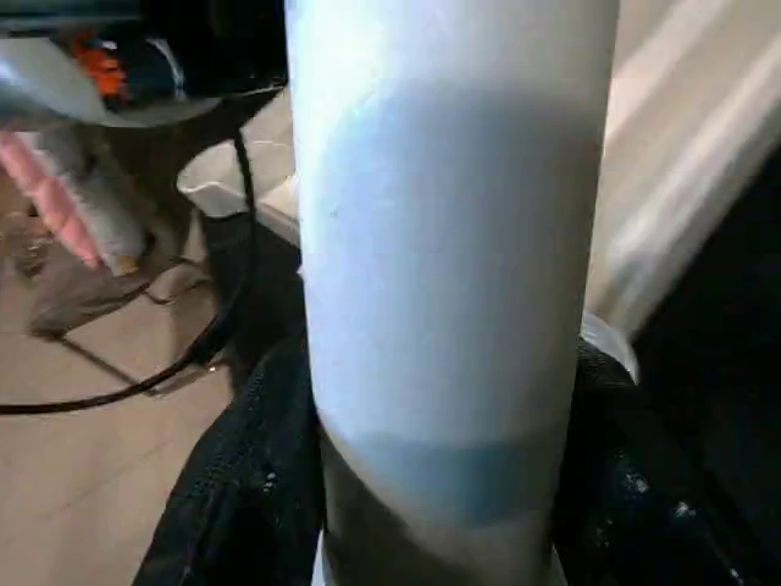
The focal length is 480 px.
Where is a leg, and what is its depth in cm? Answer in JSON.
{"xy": [452, 244], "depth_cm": 5.6}
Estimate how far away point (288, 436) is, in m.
0.067
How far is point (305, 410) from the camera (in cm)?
7.1
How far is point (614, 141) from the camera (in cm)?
25.9
